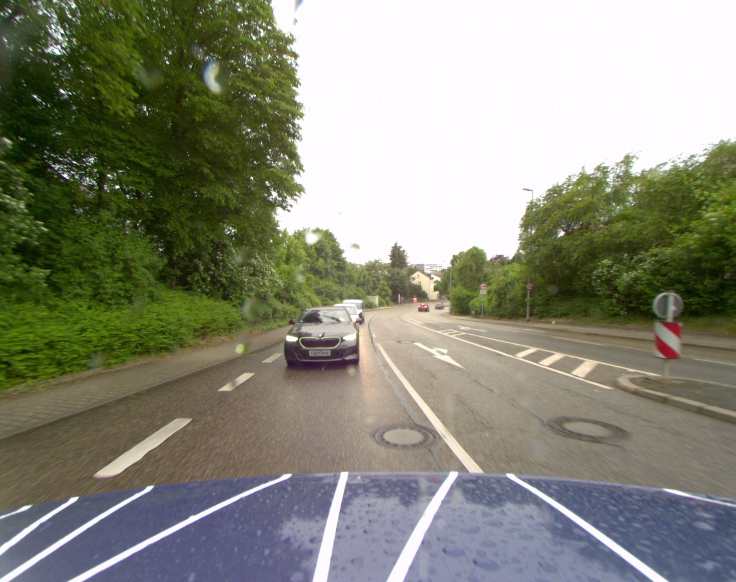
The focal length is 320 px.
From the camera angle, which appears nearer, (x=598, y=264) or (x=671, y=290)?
(x=671, y=290)

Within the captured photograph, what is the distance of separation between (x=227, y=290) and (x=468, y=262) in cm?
4396

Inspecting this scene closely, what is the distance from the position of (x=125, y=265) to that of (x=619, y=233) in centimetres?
2159

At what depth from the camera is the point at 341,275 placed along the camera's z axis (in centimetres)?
6369

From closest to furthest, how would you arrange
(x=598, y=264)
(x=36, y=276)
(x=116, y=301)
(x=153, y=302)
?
1. (x=36, y=276)
2. (x=116, y=301)
3. (x=153, y=302)
4. (x=598, y=264)

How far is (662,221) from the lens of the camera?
15.6 metres

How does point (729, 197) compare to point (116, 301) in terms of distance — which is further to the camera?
point (729, 197)

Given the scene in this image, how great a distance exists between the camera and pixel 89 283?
749 cm

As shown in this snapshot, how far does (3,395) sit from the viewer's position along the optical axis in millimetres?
4990

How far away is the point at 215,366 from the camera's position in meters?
8.24

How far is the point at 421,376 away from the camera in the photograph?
7.46 metres

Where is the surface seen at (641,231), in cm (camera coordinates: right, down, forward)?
(1322, -283, 1705)

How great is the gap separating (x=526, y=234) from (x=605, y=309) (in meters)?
7.98

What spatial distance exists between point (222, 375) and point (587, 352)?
1158 cm

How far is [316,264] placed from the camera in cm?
4895

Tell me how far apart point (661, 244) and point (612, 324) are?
4547 mm

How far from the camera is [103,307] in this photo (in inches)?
299

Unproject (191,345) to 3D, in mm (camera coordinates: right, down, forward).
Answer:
(-5636, 1742, 9761)

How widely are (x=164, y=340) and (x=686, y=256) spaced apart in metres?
20.2

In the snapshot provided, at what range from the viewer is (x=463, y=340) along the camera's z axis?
14.3 m

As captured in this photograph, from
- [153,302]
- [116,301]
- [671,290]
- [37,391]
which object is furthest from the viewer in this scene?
[671,290]

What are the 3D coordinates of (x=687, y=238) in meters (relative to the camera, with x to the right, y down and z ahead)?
(12.94, -2.07, 14.42)

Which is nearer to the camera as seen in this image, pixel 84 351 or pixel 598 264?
pixel 84 351
